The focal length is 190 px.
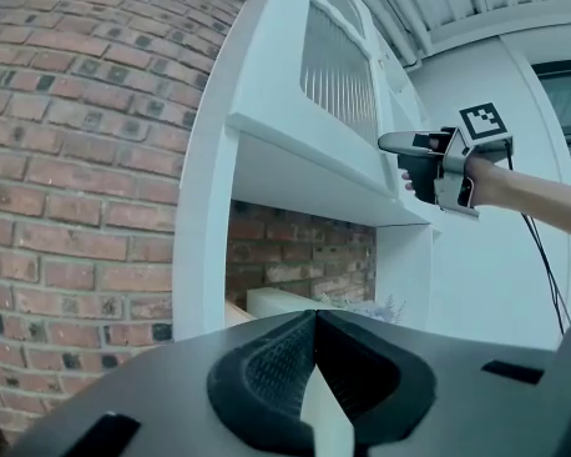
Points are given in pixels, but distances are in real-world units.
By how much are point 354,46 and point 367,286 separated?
880 mm

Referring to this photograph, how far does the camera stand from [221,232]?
130mm

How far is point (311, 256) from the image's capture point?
0.601 metres

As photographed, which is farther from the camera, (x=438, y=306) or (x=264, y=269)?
(x=438, y=306)

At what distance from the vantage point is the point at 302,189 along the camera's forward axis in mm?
290

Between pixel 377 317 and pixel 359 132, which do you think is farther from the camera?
pixel 377 317

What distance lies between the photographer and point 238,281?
1.484 feet

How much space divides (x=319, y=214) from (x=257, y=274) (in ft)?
0.790

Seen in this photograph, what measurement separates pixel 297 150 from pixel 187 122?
0.361 m

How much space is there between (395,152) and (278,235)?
0.366 m

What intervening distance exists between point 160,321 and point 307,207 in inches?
16.12

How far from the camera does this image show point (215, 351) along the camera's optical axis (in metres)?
0.069

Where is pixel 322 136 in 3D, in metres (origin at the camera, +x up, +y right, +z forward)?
(0.090, 0.034, 0.170)

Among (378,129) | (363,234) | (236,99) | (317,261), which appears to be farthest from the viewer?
(363,234)

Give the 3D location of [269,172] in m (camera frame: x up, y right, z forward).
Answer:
(0.068, -0.020, 0.226)

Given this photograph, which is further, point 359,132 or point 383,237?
point 383,237

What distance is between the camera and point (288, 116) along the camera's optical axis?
5.74 inches

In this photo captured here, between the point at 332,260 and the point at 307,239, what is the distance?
0.489ft

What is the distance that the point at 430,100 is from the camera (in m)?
0.951

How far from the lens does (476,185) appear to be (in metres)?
0.164

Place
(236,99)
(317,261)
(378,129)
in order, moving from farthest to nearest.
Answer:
(317,261)
(378,129)
(236,99)

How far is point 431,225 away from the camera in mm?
545

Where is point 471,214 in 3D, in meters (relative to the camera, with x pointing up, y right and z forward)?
(0.016, 0.243, 0.176)
